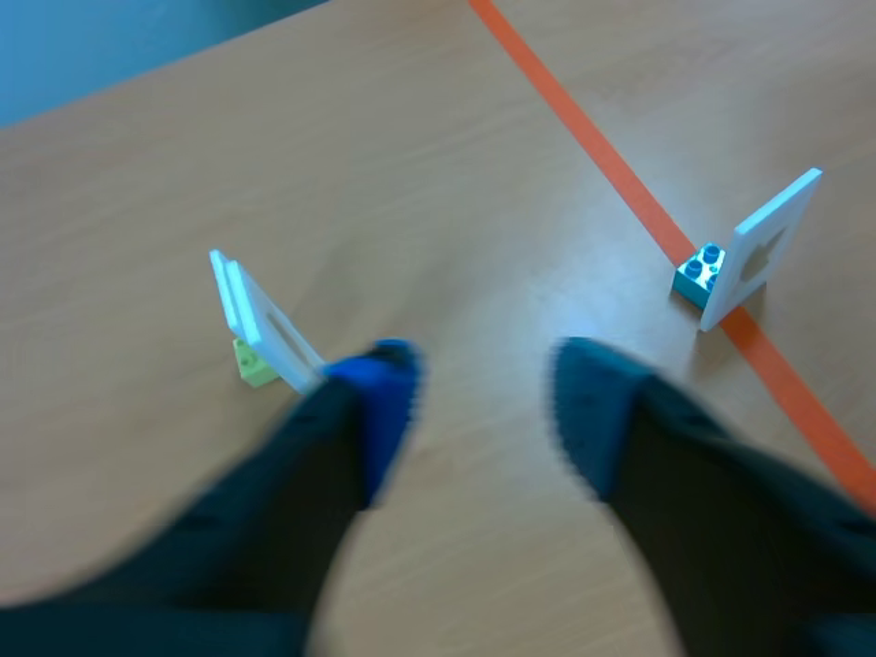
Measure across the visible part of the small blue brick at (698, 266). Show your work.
True size ~ 3.5 cm
Edges: (687, 297), (708, 243)
Size in pixels = sqrt((708 - 687)**2 + (297 - 243)**2) = 58 px
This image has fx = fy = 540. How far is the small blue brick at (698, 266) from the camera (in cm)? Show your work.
Depth = focal length * true size / size in pixels = 540 * 3.5 / 58 = 32.6 cm
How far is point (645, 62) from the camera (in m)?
0.444
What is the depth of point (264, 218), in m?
0.432
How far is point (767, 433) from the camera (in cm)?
30.1
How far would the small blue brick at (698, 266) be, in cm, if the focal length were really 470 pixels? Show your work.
Depth = focal length * true size / size in pixels = 470 * 3.5 / 58 = 28.4 cm
